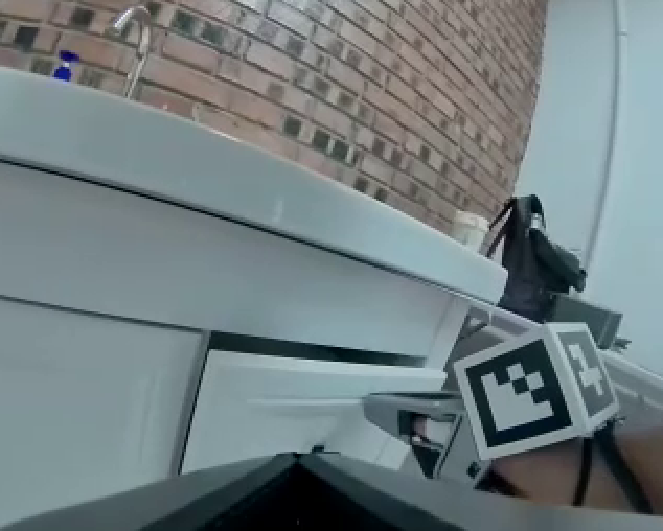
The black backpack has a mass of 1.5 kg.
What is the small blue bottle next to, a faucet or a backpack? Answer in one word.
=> Faucet
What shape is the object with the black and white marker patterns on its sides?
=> A cube
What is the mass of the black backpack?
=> 1.5 kg
600 millimetres: is the drawer at [287, 402] farther than that from the camera? True or false?
=> false
Please tell me the depth of the point at [47, 427] as seen from the camera. [mm]
=> approximately 176 millimetres
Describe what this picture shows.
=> A tilted view of a white counter with cabinets below, a brick-patterned tiled wall with a faucet in front of it, a black backpack to the right, and a gripper with a marker cube near a partly open cabinet front.
